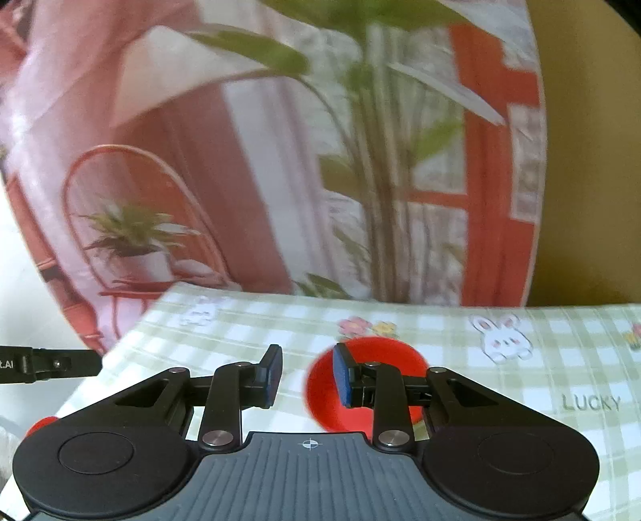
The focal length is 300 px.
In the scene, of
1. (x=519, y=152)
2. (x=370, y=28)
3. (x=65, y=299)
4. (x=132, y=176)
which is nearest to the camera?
(x=370, y=28)

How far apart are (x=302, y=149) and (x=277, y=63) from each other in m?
0.117

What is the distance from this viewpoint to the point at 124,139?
38.5cm

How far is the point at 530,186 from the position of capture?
0.919 ft

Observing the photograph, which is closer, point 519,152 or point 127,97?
point 519,152

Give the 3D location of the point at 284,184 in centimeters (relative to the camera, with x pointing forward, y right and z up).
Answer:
(39.6, -3.1, 13.3)

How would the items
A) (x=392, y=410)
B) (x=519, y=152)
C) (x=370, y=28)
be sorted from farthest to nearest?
(x=519, y=152)
(x=370, y=28)
(x=392, y=410)

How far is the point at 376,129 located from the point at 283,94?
0.120 meters

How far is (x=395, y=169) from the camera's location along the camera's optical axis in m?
0.336

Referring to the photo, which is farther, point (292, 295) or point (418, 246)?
point (292, 295)

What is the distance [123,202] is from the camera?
1.563 feet

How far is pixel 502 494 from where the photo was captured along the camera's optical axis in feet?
0.113

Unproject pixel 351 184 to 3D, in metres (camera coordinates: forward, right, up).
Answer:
(0.369, 0.057, 0.125)

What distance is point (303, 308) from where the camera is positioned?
45.0 cm

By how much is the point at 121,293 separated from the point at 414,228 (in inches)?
27.77

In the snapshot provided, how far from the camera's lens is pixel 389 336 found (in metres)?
0.367

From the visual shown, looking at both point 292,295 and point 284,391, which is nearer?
point 284,391

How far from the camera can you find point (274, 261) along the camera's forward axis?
0.498 metres

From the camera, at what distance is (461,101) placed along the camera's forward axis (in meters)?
0.257

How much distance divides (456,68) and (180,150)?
38.3 cm

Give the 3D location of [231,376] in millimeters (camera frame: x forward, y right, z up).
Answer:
(85, -23, -28)

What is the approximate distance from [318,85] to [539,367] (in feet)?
1.365

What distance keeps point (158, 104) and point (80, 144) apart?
0.218 meters
